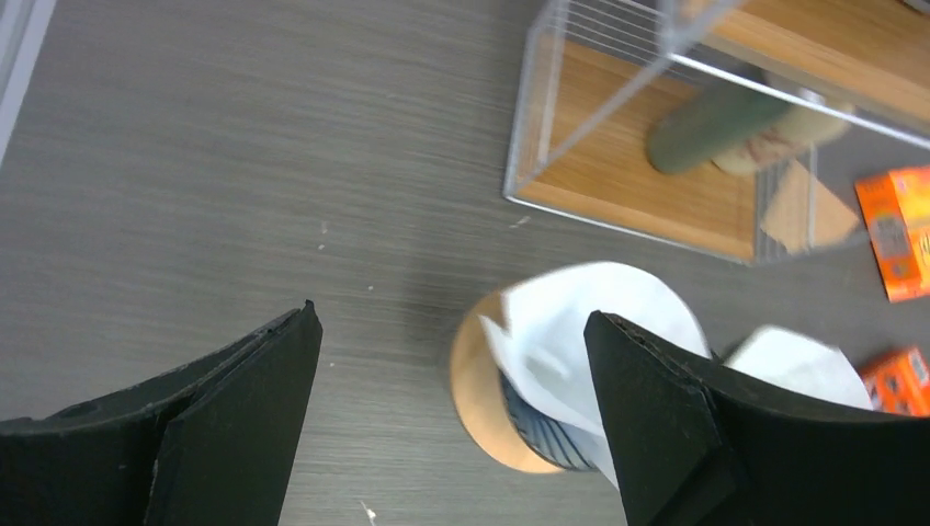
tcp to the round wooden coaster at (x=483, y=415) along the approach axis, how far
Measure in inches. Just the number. 1.2
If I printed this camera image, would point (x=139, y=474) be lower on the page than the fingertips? yes
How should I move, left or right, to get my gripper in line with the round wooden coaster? right
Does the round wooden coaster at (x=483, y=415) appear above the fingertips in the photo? no
